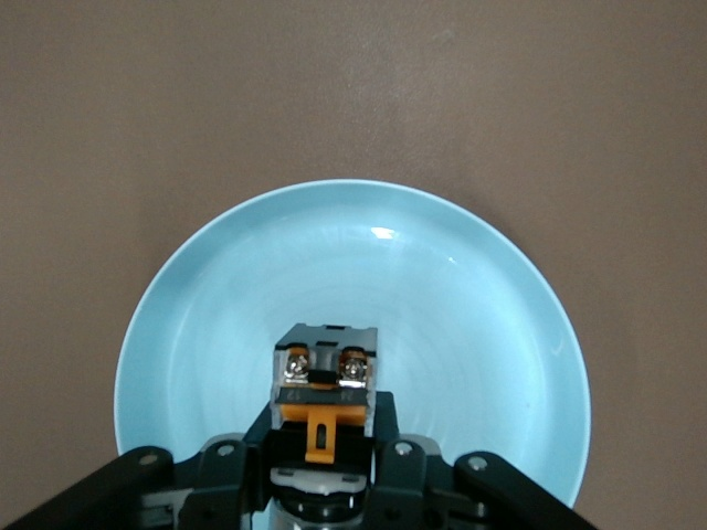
How far off is the point at (645, 173) from whoever took this picture, in inches? Just the number. 6.9
What distance is the point at (224, 284) from the camera at, in inches? Just the number. 7.0
How far off is the point at (678, 403) from whoever took this picture, in inches? Just the number. 7.1
What's the distance to the point at (319, 175) from the camera position, in inches? Just the number. 7.1
Does the point at (59, 38) fall at a range of less than 10 inches from the camera? yes
What's the as-the-crow-flies distance from the point at (319, 175) to the point at (637, 321), in inches? Just the number. 5.8
How far into the scene is the point at (637, 321), counting from the camera, in inches? Just the number. 7.1
